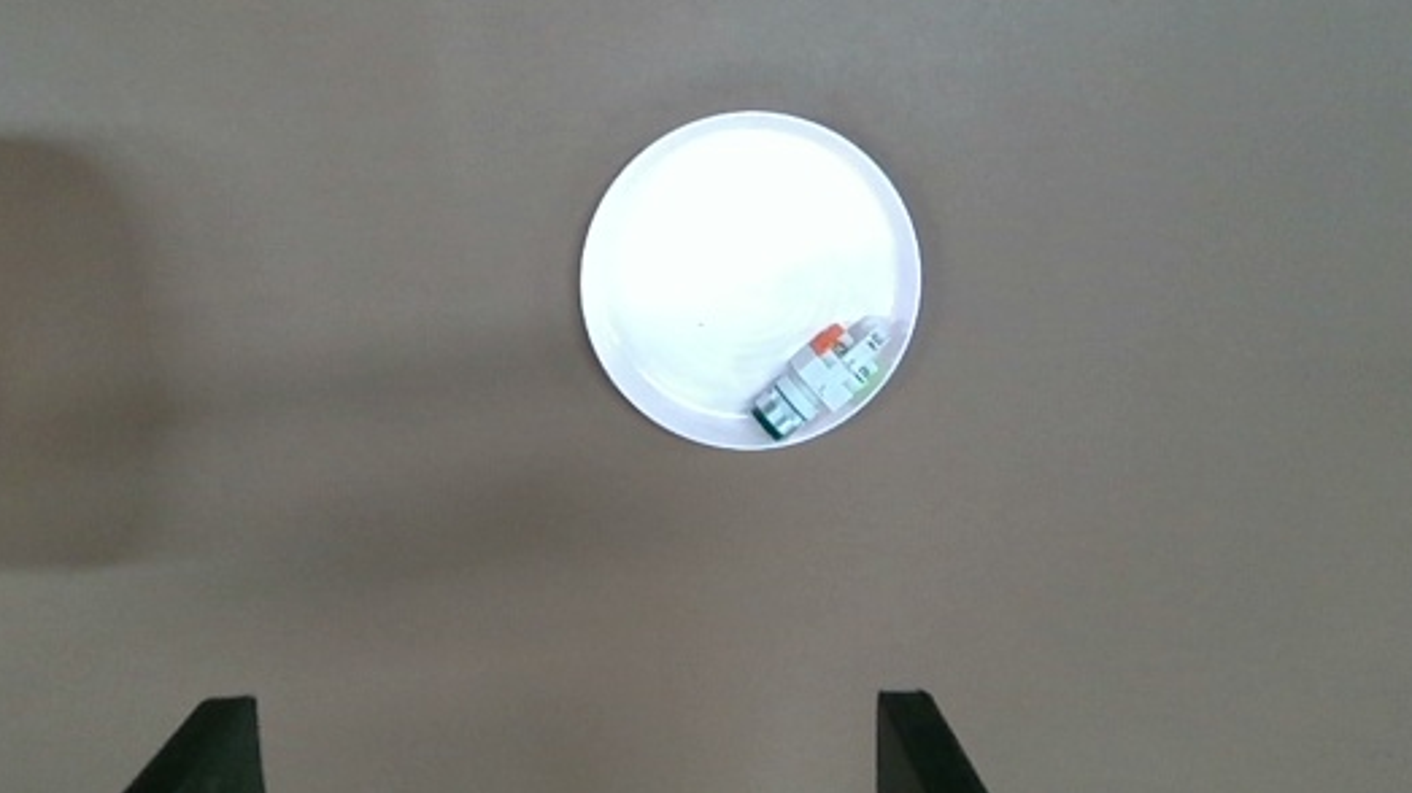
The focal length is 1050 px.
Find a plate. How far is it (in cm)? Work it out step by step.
Position in the image: (749, 233)
Edge pixels: (581, 280), (919, 280)
Size in pixels = 919 - 581 = 338 px
True size ≈ 18.5 cm
Distance = focal length × true size / size in pixels = 1050 × 18.5 / 338 = 57.5 cm
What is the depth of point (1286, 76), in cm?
56.0
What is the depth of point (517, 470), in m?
0.605
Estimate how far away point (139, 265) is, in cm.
59.3
